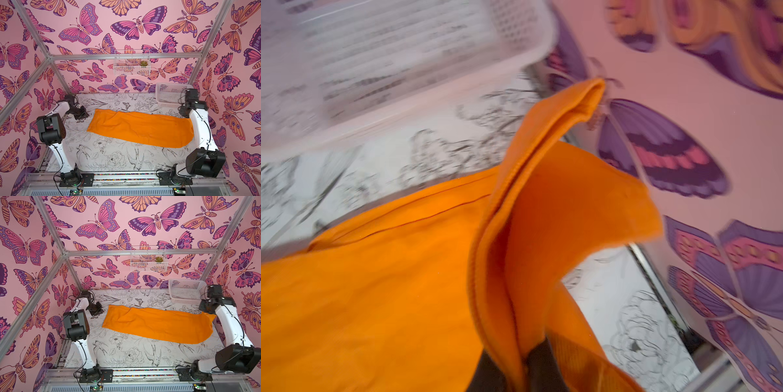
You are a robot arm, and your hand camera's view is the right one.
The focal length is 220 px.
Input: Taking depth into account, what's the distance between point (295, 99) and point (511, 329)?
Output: 42.6 centimeters
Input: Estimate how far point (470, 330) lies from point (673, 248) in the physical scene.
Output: 30.0 centimeters
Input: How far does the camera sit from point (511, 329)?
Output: 7.8 centimeters
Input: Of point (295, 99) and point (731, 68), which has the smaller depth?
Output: Point (731, 68)
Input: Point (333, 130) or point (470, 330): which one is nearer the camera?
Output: Point (333, 130)
